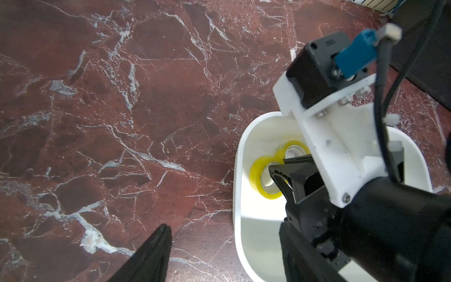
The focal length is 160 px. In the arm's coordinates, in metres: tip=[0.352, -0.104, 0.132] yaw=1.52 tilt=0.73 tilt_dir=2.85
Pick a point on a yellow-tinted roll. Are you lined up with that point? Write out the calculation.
Yellow-tinted roll: at (266, 188)
Spot straight below the gripper: (205, 203)
Error right in the image ≈ 0.076 m
Error up in the image ≈ 0.018 m
Image right, in the arm's axes = (cos(yaw), sin(yaw)) = (cos(1.52), sin(1.52)) = (0.051, 0.999)
Image up, in the arm's axes = (-sin(yaw), cos(yaw)) = (-0.999, 0.051)
Move = error right × image right + error up × image up = 0.076 × (0.051, 0.999) + 0.018 × (-0.999, 0.051) = (-0.014, 0.077) m
Target = tip + move = (0.352, -0.104) + (-0.014, 0.077) = (0.338, -0.027) m
Length of the move = √((-0.014)² + 0.077²) = 0.078 m
Lined up (within 0.02 m)? 0.078 ≥ 0.02, so no
